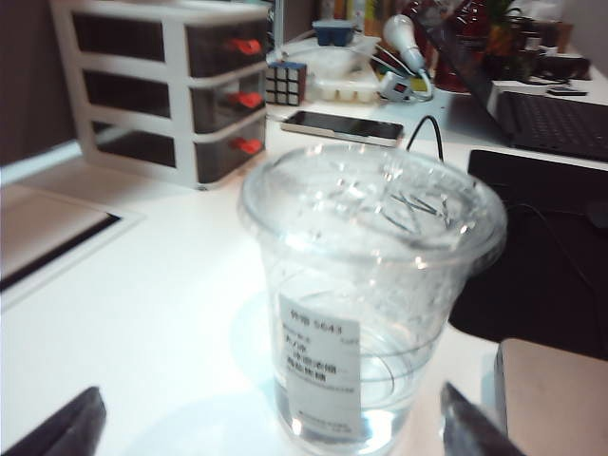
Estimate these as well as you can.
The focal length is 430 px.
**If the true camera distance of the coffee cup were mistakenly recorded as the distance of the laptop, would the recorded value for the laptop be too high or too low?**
Too low

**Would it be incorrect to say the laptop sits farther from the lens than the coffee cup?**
No

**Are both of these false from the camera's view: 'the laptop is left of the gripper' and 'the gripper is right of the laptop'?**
Yes

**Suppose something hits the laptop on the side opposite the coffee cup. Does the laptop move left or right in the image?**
Left

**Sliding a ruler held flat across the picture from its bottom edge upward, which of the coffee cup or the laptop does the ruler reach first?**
The laptop

